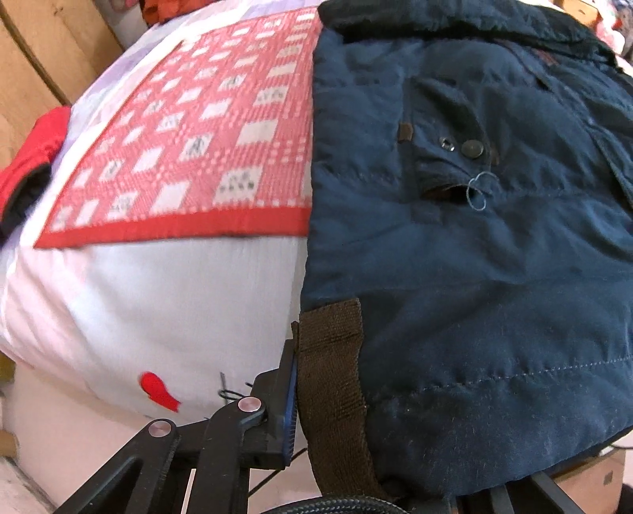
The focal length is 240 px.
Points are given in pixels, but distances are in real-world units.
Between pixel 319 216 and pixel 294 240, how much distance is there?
0.96 inches

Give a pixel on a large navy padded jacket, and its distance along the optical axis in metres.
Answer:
(494, 253), 0.121 metres

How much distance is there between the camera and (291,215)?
0.169 meters

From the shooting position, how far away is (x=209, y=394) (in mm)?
139

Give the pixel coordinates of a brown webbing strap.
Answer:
[332,363]

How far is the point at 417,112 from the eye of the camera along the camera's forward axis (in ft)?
0.530

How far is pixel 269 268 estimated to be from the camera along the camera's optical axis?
0.160 meters

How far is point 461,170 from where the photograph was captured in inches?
5.42

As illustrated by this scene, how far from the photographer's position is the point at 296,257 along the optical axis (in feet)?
0.523

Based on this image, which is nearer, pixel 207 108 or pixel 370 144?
pixel 370 144

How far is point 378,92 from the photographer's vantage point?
0.571 feet

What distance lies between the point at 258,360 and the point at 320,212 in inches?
3.87

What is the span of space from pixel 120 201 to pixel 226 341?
20.2cm

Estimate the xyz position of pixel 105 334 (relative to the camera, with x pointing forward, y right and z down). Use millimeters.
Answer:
(156, -178, 61)

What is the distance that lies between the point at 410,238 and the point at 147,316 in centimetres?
19.2

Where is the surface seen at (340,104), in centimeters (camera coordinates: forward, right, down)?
(17.6, 2.5, -13.2)

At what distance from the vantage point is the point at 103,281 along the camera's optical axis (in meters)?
0.174

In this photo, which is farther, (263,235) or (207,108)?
(207,108)
